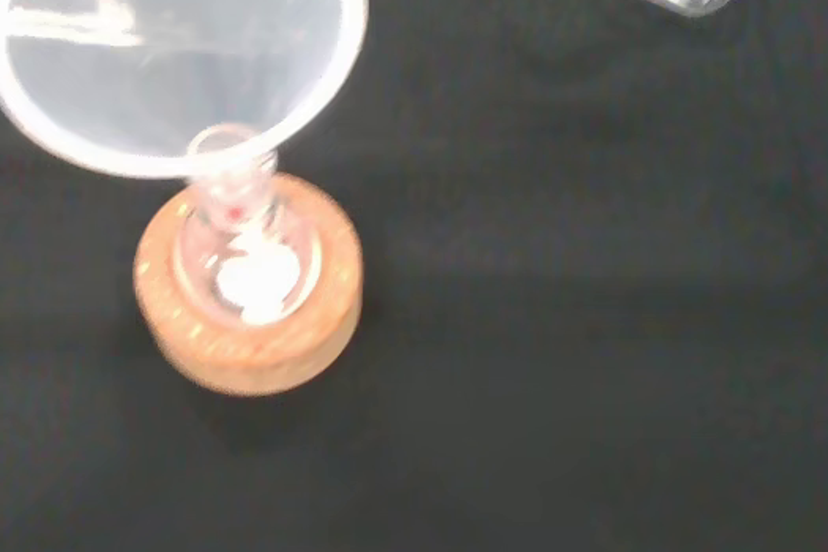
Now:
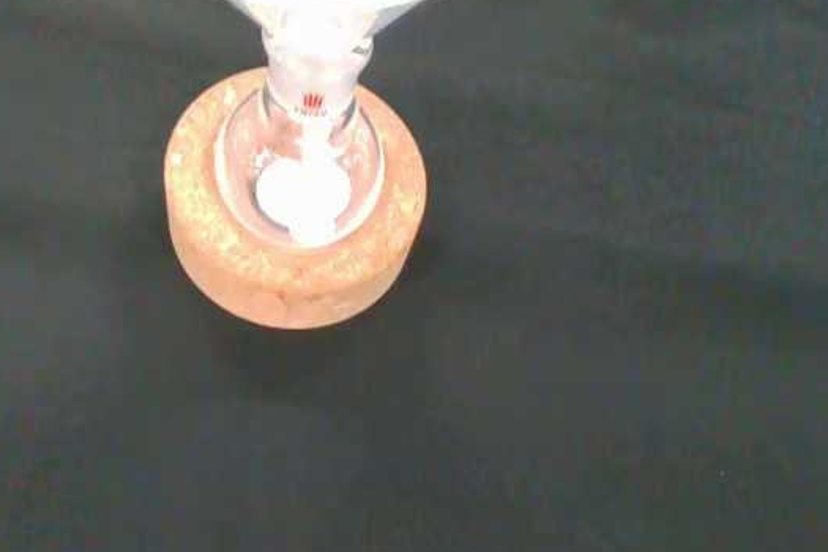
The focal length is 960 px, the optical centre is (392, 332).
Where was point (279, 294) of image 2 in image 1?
[246, 367]
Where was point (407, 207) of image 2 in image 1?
[345, 276]
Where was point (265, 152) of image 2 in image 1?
[213, 254]
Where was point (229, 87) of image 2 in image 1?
[181, 200]
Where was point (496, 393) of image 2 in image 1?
[448, 423]
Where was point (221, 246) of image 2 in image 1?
[190, 336]
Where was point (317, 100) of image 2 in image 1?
[238, 212]
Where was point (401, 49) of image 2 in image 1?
[335, 136]
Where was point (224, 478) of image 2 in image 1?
[221, 529]
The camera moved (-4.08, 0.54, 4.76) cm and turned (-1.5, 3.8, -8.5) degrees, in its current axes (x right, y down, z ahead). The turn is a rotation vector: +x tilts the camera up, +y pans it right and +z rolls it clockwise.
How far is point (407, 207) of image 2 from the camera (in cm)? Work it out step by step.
In image 1: (345, 276)
Lens distortion: small
With the camera's turn undone = (345, 276) rotated by (1.5, -3.8, 8.5) degrees = (292, 239)
Shift in x = 292 - 407 = -115 px
Pixels from centre = 292 - 392 = -100 px
Depth = (focal length * move right - pixels from centre * move ahead) / shift = (960 * (-4.08) - (-100) * 4.76) / (-115) = (-3916.8 - (-476)) / (-115) = -3440.8 / (-115) = 29.9 cm
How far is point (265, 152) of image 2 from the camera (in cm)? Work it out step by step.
In image 1: (213, 254)
Lens distortion: small
With the camera's turn undone = (213, 254) rotated by (1.5, -3.8, 8.5) degrees = (162, 197)
Shift in x = 162 - 265 = -103 px
Pixels from centre = 162 - 392 = -230 px
Depth = (focal length * move right - pixels from centre * move ahead) / shift = (960 * (-4.08) - (-230) * 4.76) / (-103) = (-3916.8 - (-1094.8)) / (-103) = -2822 / (-103) = 27.4 cm
